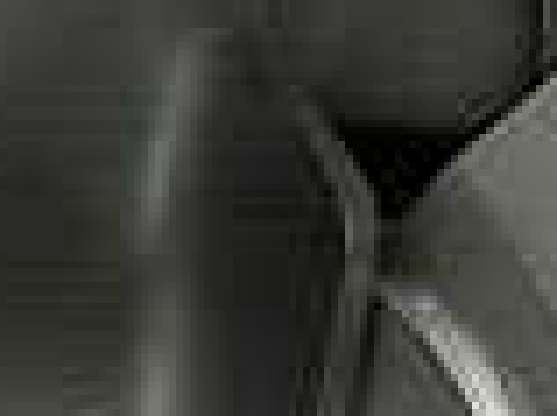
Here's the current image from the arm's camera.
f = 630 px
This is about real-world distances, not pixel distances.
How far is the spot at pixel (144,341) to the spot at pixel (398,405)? approximately 6.9 cm
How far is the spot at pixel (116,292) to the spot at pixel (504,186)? approximately 9.9 cm
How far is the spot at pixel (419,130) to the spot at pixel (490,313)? approximately 13.4 cm
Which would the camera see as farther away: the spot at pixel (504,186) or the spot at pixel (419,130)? the spot at pixel (419,130)
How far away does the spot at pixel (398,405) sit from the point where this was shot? approximately 16.9 cm
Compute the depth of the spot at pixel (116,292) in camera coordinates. approximately 16.5 cm
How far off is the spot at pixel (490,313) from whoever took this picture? approximately 15.4 cm
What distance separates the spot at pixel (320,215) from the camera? approximately 15.8 cm
